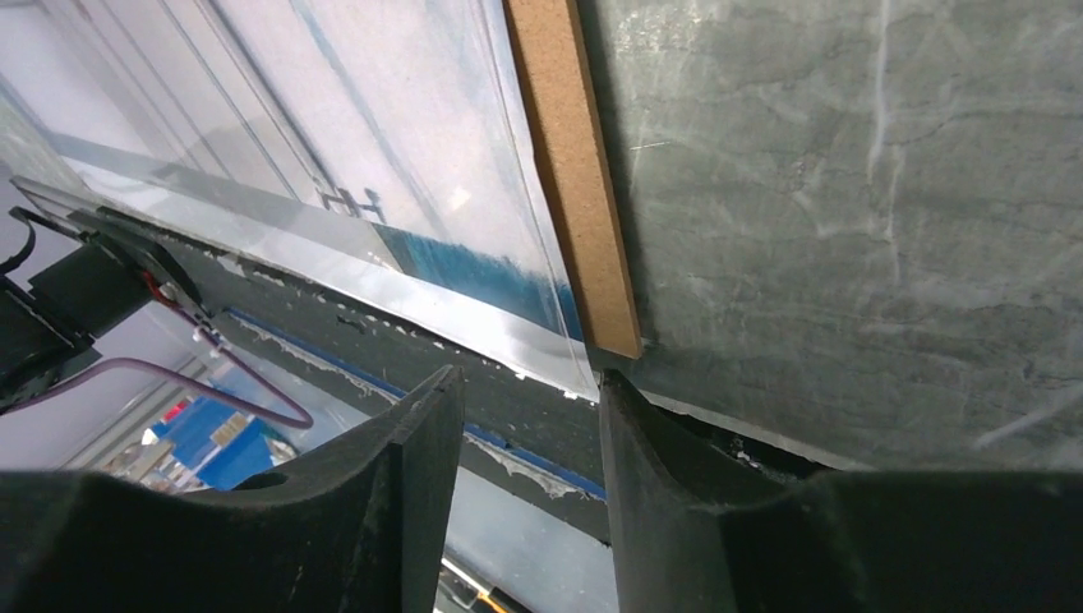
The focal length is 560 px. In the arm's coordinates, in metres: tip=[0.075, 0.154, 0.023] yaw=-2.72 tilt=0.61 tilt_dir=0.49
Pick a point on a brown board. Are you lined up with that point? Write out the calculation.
Brown board: at (570, 127)
Going straight down, the gripper lands at: (554, 345)
Gap right in the image ≈ 0.004 m
Gap up in the image ≈ 0.072 m
Image right, in the arm's axes = (cos(yaw), sin(yaw)) = (cos(-2.72), sin(-2.72)) = (-0.912, -0.409)
Image up, in the arm's axes = (-sin(yaw), cos(yaw)) = (0.409, -0.912)
Move = gap right · image right + gap up · image up = 0.004 · (-0.912, -0.409) + 0.072 · (0.409, -0.912) = (0.026, -0.067) m
New position = tip + move = (0.075, 0.154) + (0.026, -0.067) = (0.101, 0.087) m
Distance to move = √(0.026² + (-0.067)²) = 0.072 m
Lined up (within 0.02 m)? 0.072 ≥ 0.02, so no
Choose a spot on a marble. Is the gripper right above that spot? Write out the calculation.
Marble: at (844, 134)
Going straight down, the gripper lands at: (554, 345)
Gap right in the image ≈ 0.044 m
Gap up in the image ≈ 0.084 m
Image right, in the arm's axes = (cos(yaw), sin(yaw)) = (cos(-2.72), sin(-2.72)) = (-0.912, -0.409)
Image up, in the arm's axes = (-sin(yaw), cos(yaw)) = (0.409, -0.912)
Move = gap right · image right + gap up · image up = 0.044 · (-0.912, -0.409) + 0.084 · (0.409, -0.912) = (-0.006, -0.095) m
New position = tip + move = (0.075, 0.154) + (-0.006, -0.095) = (0.069, 0.059) m
Distance to move = √((-0.006)² + (-0.095)²) = 0.095 m
Lined up (within 0.02 m)? 0.095 ≥ 0.02, so no
